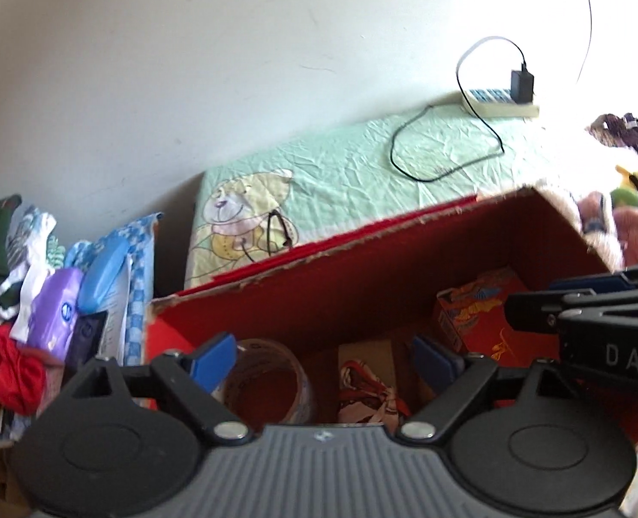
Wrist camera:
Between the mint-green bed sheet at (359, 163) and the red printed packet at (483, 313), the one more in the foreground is the red printed packet.
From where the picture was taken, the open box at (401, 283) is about 233 millimeters away.
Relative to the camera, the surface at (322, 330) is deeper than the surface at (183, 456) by 207 millimeters.
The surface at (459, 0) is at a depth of 408 millimeters.
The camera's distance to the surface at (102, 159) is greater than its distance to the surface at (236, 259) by 108 millimeters.
